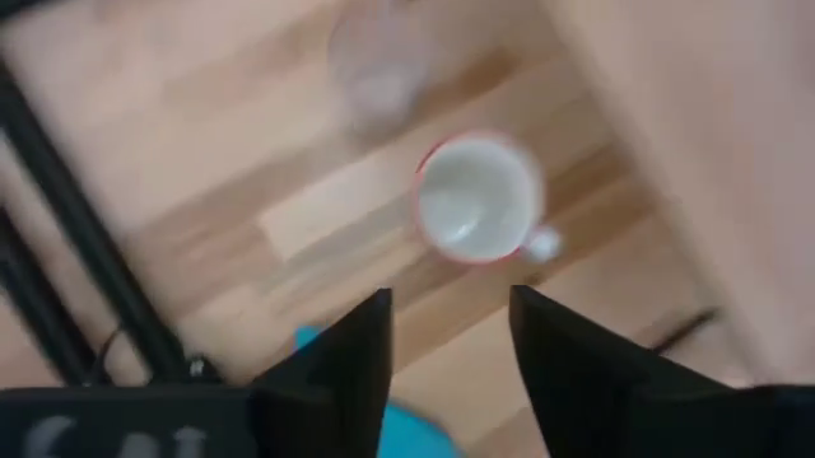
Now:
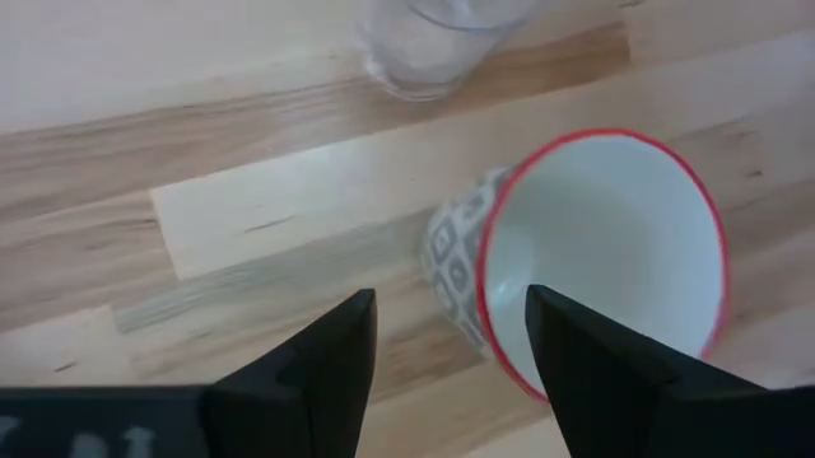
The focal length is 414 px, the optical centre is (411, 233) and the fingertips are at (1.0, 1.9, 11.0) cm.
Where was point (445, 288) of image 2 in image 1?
[428, 234]
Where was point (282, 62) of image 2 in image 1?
[306, 129]
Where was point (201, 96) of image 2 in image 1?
[269, 159]
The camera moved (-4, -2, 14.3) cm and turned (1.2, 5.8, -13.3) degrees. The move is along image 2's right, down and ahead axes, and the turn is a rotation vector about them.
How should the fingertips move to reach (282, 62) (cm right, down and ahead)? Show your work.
Same point in image 1: (306, 129)
Lens distortion: small
Without the rotation = (306, 129) rotated by (-1.2, -5.8, 13.3) degrees = (288, 109)
Shift in y = 109 - 62 = 47 px
Pixels from centre = 109 - 233 = -124 px
Depth = (focal length · move down - pixels from centre · move ahead) / shift = (414 · (-2) - (-124) · 14.3) / 47 = (-828 - (-1773.2)) / 47 = 945.2 / 47 = 20.1 cm
Right of the camera = (x - centre x) · depth / focal length = (282 - 411) · 20.1 / 414 = -6.3 cm
Down from the camera = (y - centre y) · depth / focal length = (62 - 233) · 20.1 / 414 = -8.3 cm
From the fingertips = (right, down, depth) - fingertips = (-6.3, -8.3, 20.1) - (1.0, 1.9, 11.0) = (-7.3, -10.2, 9.1) cm
Between the fingers? no
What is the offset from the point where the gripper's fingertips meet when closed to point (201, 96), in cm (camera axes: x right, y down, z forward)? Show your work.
Same point in image 1: (269, 159)
Lens distortion: small
Without the rotation = (269, 159) rotated by (-1.2, -5.8, 13.3) degrees = (242, 129)
Shift in x = 242 - 201 = 41 px
Pixels from centre = 242 - 411 = -169 px
Depth = (focal length · move right - pixels from centre · move ahead) / shift = (414 · (-4) - (-169) · 14.3) / 41 = (-1656 - (-2416.7)) / 41 = 760.7 / 41 = 18.6 cm
Right of the camera = (x - centre x) · depth / focal length = (201 - 411) · 18.6 / 414 = -9.4 cm
Down from the camera = (y - centre y) · depth / focal length = (96 - 233) · 18.6 / 414 = -6.2 cm
From the fingertips = (right, down, depth) - fingertips = (-9.4, -6.2, 18.6) - (1.0, 1.9, 11.0) = (-10.4, -8.1, 7.6) cm
Between the fingers? no
